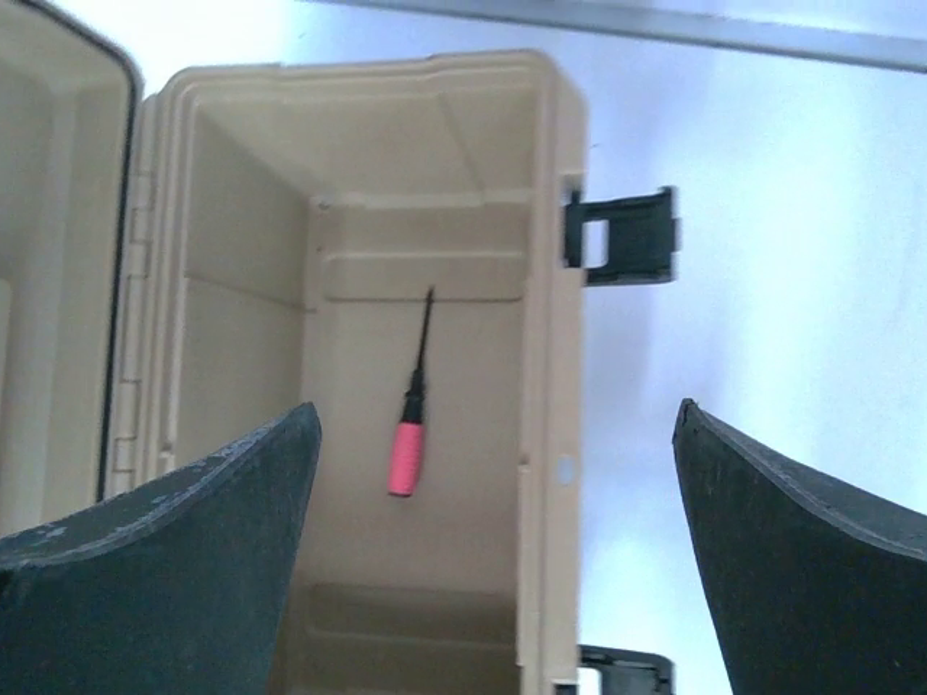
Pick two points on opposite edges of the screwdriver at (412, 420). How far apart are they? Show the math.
Real size ≈ 16.3 cm
Endpoints: (400, 495), (434, 289)
Size in the image = √((434 - 400)² + (495 - 289)²) = 209 px
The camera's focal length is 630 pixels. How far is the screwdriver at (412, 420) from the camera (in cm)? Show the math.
Distance from the camera = focal length · real size / size in the image = 630 · 16.3 / 209 = 49.1 cm
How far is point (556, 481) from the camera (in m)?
0.31
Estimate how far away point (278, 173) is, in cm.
45.7
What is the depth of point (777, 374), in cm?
46.9
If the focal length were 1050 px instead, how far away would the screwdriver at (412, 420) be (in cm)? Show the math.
Distance from the camera = focal length · real size / size in the image = 1050 · 16.3 / 209 = 81.9 cm
